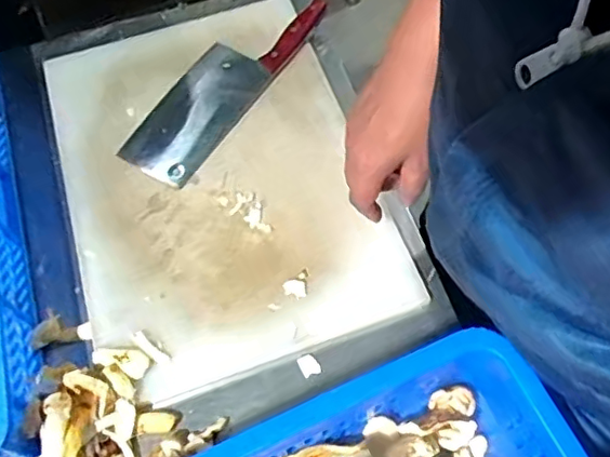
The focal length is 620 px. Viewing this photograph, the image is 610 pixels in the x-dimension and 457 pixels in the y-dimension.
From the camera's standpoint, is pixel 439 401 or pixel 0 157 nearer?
pixel 439 401

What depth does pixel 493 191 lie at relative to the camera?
269 millimetres

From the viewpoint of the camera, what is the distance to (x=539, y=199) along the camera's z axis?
0.241 metres

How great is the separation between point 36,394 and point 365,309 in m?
0.309

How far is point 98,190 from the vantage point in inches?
26.58

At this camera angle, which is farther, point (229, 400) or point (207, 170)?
point (207, 170)

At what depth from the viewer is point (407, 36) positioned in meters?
0.457

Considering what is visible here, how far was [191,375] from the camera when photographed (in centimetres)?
57.5

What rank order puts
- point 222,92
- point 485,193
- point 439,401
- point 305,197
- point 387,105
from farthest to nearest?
point 222,92, point 305,197, point 439,401, point 387,105, point 485,193

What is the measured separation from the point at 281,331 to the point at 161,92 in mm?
336

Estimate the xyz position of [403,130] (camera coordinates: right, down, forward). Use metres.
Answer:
(0.076, -0.075, 0.468)

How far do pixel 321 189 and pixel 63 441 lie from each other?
334mm

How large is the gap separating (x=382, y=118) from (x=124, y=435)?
352 mm

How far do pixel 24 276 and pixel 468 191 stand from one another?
51.1cm

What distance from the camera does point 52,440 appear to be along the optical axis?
511 mm

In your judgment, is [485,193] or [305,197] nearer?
[485,193]

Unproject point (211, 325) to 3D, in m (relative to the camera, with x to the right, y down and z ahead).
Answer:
(-0.089, 0.093, 0.589)

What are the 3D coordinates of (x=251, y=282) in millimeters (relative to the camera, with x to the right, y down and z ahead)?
(-53, 53, 609)

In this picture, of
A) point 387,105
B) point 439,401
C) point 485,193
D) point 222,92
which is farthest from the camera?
point 222,92

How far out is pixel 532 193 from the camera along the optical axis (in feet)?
0.797

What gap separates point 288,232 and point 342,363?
143 millimetres

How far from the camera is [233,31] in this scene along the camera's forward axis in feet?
2.492

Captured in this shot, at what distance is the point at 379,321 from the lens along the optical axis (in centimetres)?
59.6
